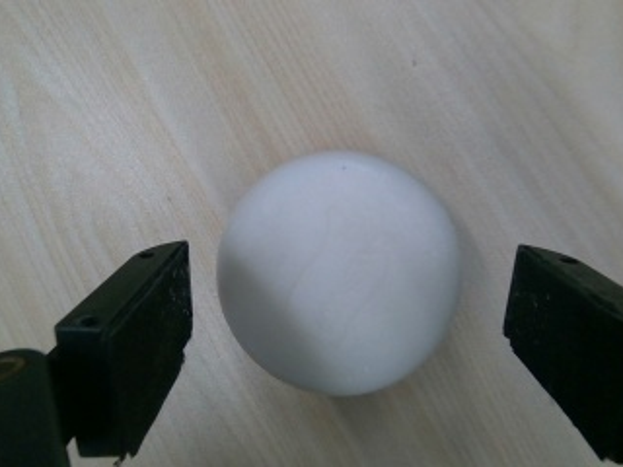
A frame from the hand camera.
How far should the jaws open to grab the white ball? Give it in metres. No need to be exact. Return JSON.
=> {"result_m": 0.06}
